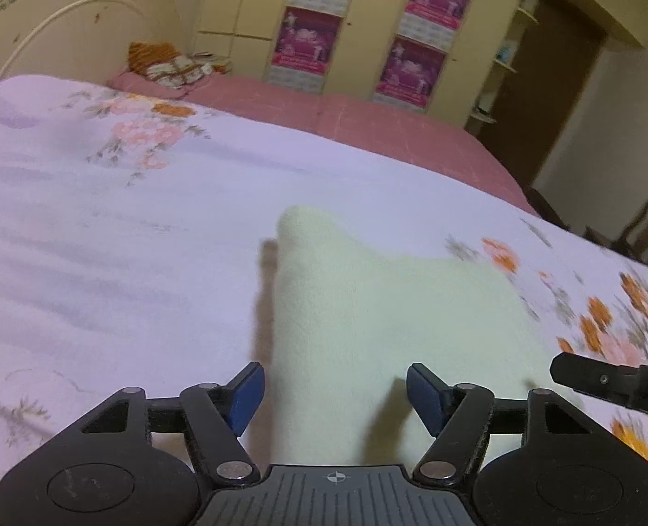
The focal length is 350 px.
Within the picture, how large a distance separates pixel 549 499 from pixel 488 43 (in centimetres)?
266.8

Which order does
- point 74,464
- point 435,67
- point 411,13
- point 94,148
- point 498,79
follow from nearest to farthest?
point 74,464, point 94,148, point 411,13, point 435,67, point 498,79

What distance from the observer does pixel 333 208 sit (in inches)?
12.73

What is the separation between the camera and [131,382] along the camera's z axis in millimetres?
155

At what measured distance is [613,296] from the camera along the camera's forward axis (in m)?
0.370

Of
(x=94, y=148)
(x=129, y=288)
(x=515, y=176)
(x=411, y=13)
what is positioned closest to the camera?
(x=129, y=288)

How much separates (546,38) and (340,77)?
1.892 m

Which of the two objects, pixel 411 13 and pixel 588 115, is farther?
pixel 588 115

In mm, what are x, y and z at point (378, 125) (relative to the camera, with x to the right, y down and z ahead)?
(241, -626, 1479)

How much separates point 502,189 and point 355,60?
1.419 metres

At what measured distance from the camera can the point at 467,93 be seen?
215.2 cm

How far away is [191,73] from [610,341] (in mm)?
1911

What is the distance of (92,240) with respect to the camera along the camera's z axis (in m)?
0.214

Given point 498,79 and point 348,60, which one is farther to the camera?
point 498,79

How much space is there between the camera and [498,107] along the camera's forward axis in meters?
2.543

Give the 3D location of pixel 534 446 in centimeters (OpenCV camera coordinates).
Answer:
(4.5, 3.9, 5.7)

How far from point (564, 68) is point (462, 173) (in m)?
2.317

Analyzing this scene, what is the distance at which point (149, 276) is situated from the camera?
0.686 ft

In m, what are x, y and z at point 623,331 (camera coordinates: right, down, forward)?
(0.376, 0.078, 0.308)

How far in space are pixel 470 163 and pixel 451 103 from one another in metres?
1.101

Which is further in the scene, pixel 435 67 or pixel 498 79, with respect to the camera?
pixel 498 79

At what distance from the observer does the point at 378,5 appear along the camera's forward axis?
5.881 ft

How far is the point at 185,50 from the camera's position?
1.840 meters
